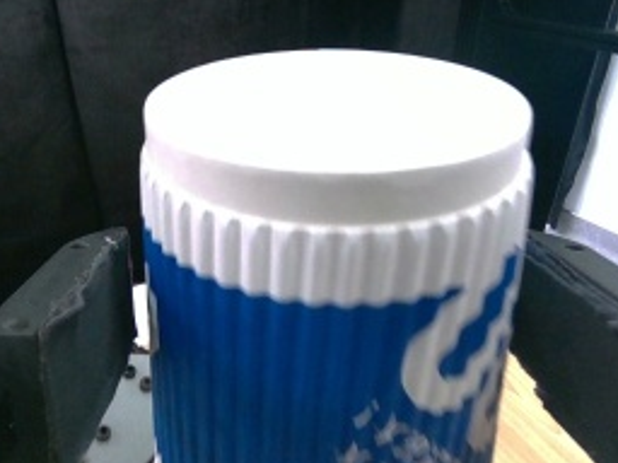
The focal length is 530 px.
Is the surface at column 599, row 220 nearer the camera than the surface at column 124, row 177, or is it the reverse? surface at column 124, row 177
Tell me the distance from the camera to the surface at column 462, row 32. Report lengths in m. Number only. 1.47
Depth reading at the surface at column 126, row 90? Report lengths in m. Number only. 1.15
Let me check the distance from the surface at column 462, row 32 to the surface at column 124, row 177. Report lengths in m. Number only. 0.99
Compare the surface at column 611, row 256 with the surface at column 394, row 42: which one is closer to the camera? surface at column 394, row 42
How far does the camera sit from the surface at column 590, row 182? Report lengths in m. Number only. 1.82
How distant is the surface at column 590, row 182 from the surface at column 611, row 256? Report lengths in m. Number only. 0.26
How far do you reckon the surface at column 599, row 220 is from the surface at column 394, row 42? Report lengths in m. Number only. 0.98
